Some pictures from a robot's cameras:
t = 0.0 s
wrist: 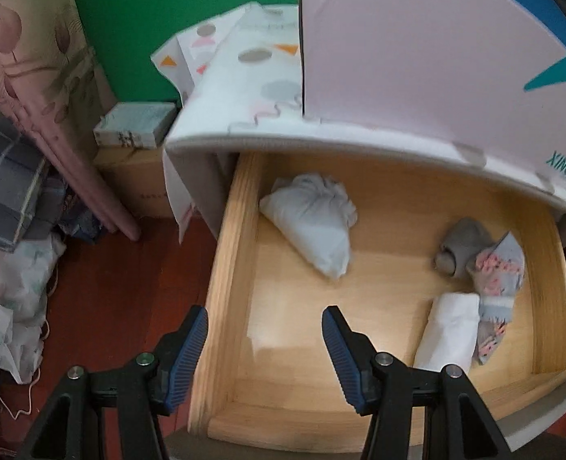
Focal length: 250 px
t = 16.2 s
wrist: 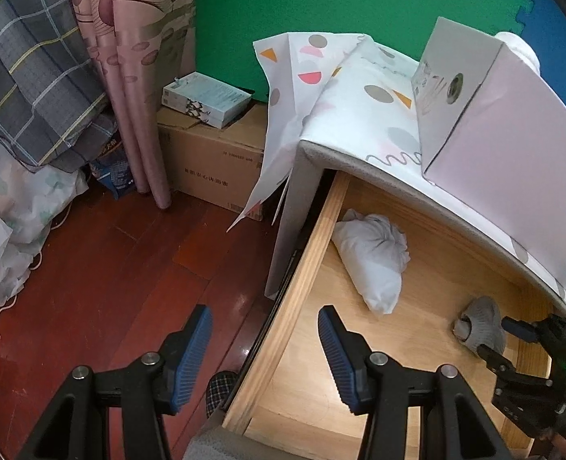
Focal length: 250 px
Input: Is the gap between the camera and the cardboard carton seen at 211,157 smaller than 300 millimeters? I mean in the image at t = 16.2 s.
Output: Nope.
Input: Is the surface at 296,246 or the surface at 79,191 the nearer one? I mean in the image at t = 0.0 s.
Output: The nearer one is the surface at 296,246.
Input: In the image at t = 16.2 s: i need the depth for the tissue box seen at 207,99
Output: 497 millimeters.
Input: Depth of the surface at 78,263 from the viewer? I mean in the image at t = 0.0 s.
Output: 611 millimeters or so.
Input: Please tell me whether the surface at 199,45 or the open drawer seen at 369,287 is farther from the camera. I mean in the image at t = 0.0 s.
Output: The surface at 199,45 is the farther one.
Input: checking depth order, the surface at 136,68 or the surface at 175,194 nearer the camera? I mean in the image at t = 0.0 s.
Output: That would be the surface at 175,194.
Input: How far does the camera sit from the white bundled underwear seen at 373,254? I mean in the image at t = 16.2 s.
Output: 236 millimeters or so.
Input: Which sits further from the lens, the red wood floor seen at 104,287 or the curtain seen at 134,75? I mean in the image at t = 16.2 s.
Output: That would be the red wood floor.
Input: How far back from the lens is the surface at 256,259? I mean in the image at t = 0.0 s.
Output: 252 millimeters from the camera.
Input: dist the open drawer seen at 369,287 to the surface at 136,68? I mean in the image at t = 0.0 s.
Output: About 651 millimeters.
